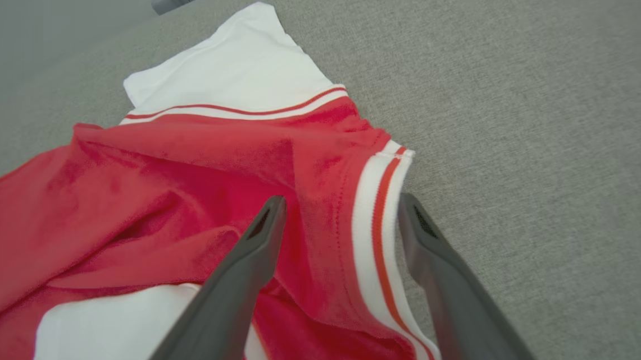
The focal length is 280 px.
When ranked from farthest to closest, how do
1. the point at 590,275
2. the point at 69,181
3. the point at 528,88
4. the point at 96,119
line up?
1. the point at 96,119
2. the point at 69,181
3. the point at 528,88
4. the point at 590,275

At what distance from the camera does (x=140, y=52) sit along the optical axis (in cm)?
25.0

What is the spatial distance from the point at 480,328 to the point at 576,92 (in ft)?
0.56

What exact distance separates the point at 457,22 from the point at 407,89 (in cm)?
6.6

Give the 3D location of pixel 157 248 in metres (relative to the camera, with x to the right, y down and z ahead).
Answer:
(-0.091, 0.038, 0.156)

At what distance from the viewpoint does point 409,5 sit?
202 mm

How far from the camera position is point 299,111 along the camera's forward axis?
0.568ft

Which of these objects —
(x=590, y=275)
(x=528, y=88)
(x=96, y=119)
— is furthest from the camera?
(x=96, y=119)

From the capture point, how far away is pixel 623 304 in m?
0.12

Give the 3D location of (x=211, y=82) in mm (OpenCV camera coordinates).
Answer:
(-79, -71, 205)

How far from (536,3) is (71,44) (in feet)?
2.49

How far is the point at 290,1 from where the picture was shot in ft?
0.75

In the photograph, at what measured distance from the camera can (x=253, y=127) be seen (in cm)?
14.4

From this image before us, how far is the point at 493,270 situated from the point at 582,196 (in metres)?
0.06

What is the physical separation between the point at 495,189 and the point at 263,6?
8.59 inches

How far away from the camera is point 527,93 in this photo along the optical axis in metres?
0.16

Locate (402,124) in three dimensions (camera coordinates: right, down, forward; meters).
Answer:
(0.051, -0.034, 0.169)

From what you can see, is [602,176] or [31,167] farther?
[31,167]

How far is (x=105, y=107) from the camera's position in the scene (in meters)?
0.23

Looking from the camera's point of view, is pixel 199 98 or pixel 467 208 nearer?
pixel 467 208

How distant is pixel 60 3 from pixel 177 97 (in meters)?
0.51

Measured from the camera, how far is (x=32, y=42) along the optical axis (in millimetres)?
524

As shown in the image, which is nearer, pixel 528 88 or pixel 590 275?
pixel 590 275
